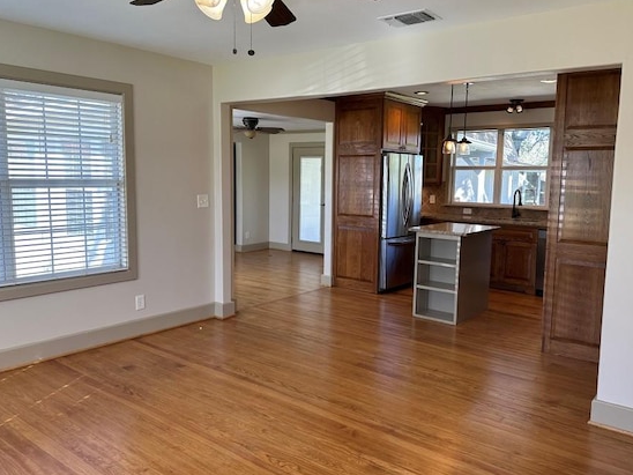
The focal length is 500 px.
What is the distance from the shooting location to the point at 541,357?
4135mm

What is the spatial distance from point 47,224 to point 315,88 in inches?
93.6

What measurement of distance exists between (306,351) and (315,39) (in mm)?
2498

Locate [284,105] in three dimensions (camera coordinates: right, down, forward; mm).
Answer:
(-365, -1520, 5805)

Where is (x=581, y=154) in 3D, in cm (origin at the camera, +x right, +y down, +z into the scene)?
(207, -65, 386)

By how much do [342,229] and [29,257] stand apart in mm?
3692

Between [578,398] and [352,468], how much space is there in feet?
5.90

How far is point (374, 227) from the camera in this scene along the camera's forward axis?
623cm

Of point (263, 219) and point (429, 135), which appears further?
point (263, 219)

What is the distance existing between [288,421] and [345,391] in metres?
0.57

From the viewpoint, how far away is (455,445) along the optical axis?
2.75m

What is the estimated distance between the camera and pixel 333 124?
6464 millimetres

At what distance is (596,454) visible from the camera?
2.66 meters

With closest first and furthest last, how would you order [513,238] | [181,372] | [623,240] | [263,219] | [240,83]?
[623,240]
[181,372]
[240,83]
[513,238]
[263,219]

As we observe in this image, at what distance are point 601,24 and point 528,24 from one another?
1.37 ft

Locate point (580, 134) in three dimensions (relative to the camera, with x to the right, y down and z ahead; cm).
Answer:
(205, -80, 385)

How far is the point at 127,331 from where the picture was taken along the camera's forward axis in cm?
449

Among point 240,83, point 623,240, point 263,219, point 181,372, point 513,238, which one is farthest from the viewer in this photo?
point 263,219

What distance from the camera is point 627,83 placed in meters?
2.77

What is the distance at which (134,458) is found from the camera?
2616mm

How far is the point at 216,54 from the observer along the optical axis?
444 centimetres

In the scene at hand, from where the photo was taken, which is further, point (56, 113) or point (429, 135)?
point (429, 135)
